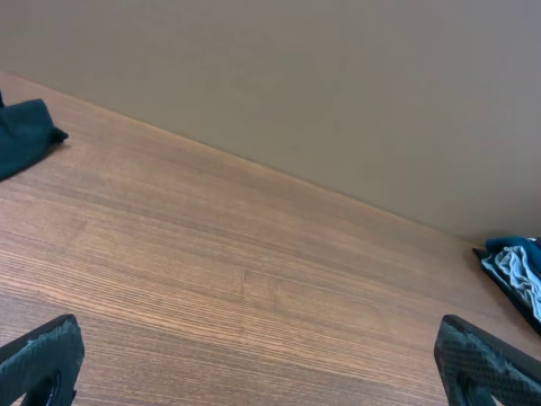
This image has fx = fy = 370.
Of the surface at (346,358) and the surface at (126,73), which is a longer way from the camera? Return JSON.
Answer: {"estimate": "surface at (126,73)"}
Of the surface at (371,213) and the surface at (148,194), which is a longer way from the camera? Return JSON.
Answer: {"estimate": "surface at (371,213)"}
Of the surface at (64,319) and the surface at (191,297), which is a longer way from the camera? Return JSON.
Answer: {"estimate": "surface at (191,297)"}
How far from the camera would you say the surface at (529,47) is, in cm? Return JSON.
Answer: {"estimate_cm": 53.1}
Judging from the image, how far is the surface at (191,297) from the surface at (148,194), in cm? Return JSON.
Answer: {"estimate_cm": 15.4}
